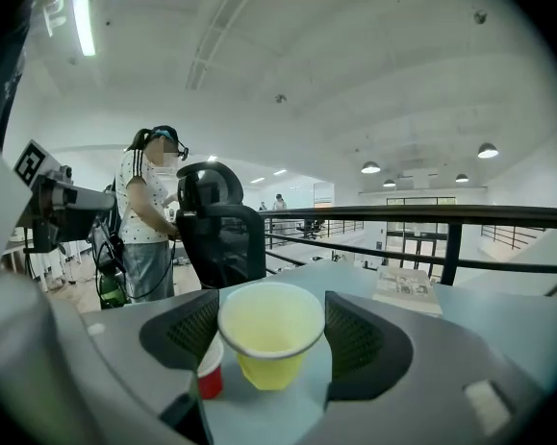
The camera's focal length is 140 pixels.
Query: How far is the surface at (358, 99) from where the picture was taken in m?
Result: Somewhere near 2.49 m.
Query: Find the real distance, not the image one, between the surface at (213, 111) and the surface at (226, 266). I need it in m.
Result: My estimate is 3.12 m.
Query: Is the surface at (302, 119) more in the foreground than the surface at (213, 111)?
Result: No.
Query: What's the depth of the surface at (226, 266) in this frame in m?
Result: Depth: 0.57 m.
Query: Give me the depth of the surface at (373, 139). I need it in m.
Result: About 3.74 m.
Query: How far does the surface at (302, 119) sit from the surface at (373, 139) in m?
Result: approx 2.33 m
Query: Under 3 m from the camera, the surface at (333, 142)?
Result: No.
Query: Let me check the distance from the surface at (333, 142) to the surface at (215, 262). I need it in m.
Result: I'd say 5.09 m.
